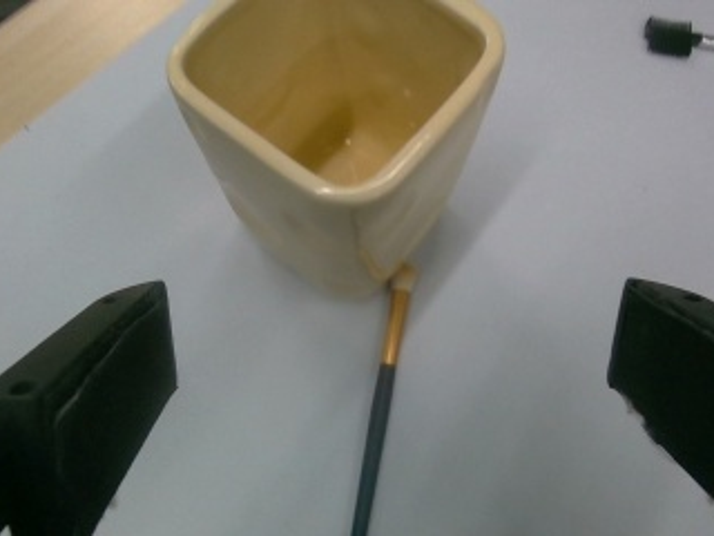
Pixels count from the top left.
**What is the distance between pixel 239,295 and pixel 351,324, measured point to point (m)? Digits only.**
0.055

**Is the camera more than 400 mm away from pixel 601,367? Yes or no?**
No

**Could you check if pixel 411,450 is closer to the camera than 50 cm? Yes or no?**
Yes

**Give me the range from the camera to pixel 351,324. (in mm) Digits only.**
228

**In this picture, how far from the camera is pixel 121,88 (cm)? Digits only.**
26.9

